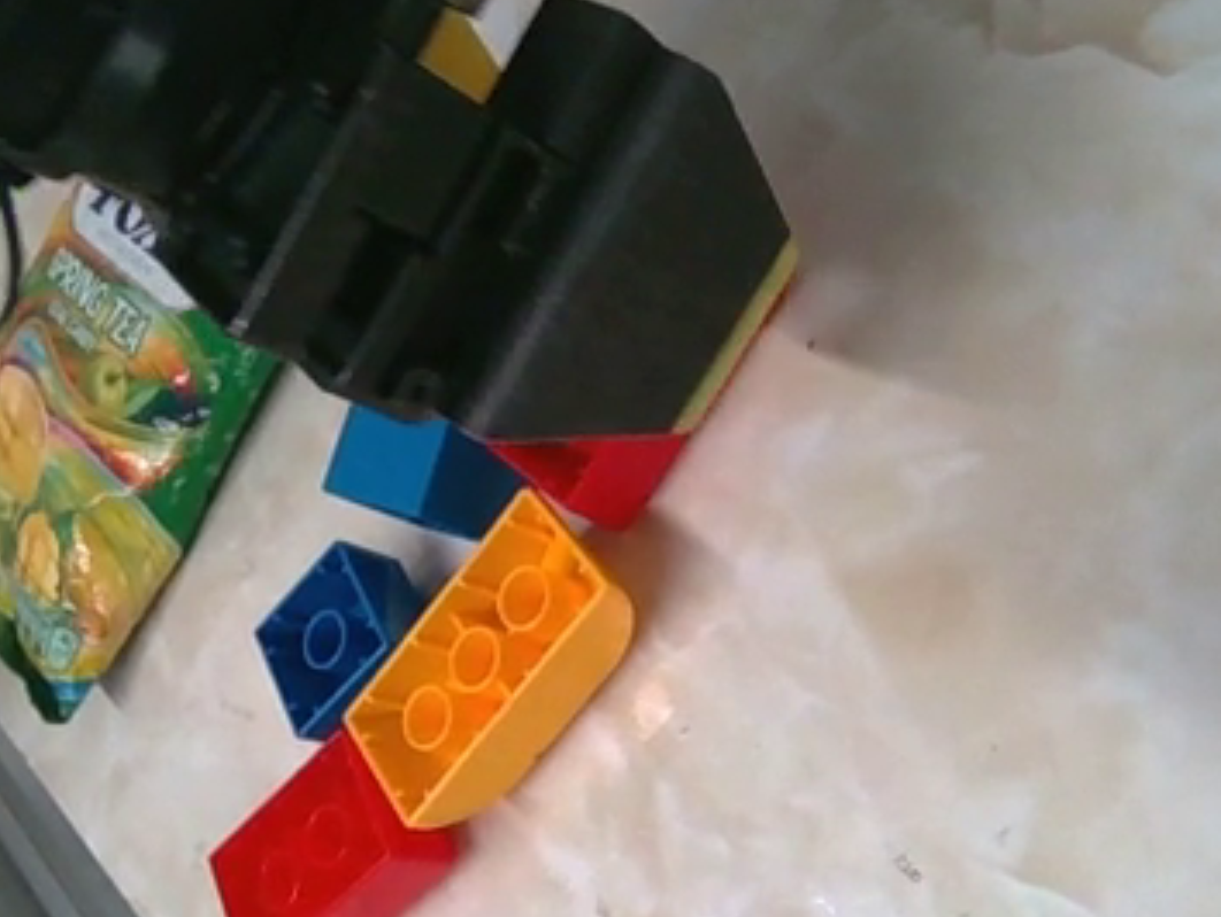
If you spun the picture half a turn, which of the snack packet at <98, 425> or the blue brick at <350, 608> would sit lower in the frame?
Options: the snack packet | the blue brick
the snack packet
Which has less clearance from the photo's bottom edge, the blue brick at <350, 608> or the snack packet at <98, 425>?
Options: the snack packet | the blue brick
the blue brick
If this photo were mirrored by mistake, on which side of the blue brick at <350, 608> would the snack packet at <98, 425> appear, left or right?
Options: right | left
right
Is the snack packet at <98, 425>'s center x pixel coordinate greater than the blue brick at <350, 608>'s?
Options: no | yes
no
